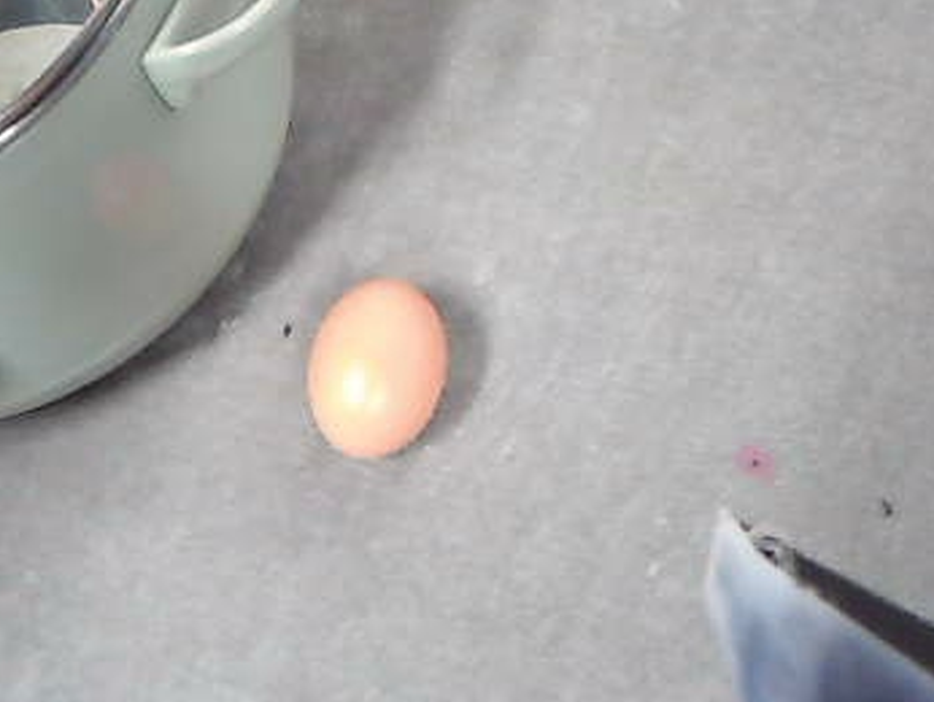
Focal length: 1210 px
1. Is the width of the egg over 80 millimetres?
No
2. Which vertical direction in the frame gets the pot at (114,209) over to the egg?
Down
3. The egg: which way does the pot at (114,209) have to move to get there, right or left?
Right
